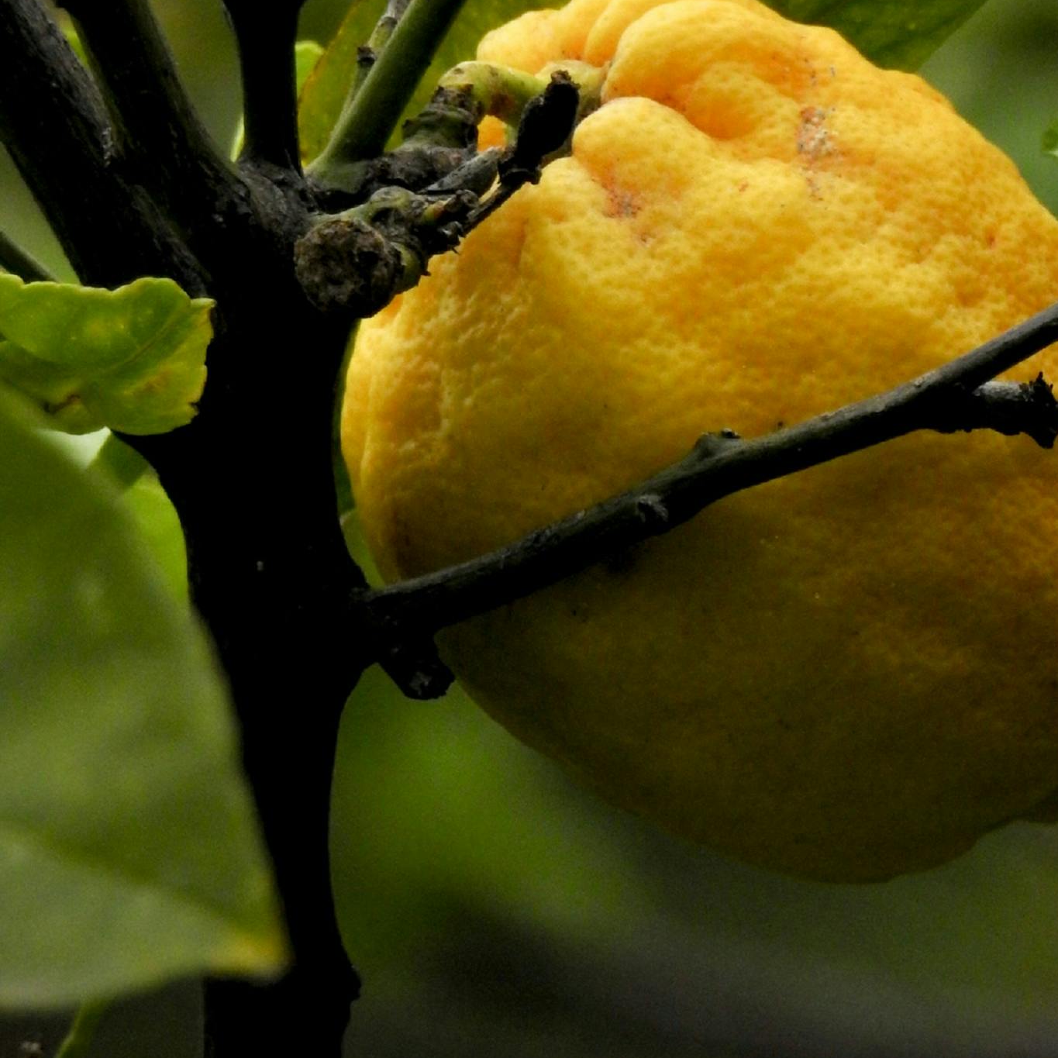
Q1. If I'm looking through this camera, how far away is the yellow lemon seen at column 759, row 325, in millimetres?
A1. 340 millimetres

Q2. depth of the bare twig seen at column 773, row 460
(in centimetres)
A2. 31.8 centimetres

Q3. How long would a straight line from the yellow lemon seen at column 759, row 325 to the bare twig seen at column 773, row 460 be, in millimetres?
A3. 26 millimetres

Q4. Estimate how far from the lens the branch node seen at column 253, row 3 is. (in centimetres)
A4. 31.6 centimetres

